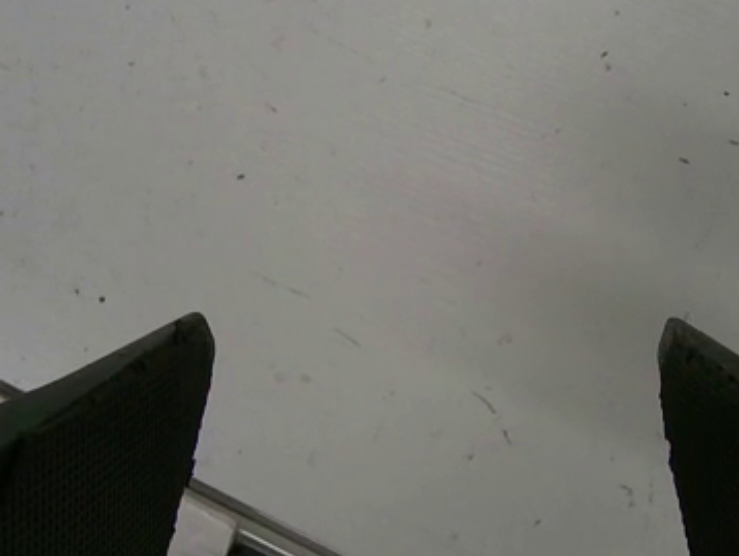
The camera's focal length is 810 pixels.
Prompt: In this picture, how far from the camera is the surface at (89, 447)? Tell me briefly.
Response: Close to 0.106 metres.

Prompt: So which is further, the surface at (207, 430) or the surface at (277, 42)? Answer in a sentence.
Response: The surface at (207, 430) is the farther one.

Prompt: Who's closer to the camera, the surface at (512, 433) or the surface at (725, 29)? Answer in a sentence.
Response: Pretty sure it's the surface at (725, 29).

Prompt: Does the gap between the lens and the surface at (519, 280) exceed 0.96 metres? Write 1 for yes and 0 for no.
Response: 0

